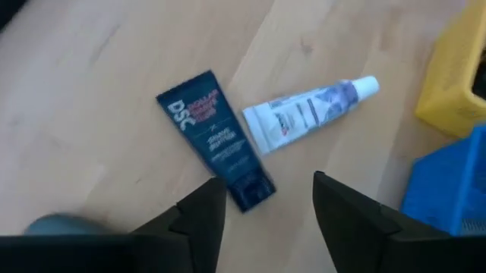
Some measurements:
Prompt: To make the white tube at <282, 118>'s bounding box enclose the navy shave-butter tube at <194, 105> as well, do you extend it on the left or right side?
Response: Left.

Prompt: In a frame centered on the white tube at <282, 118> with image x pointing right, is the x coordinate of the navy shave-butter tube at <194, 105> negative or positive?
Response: Negative.

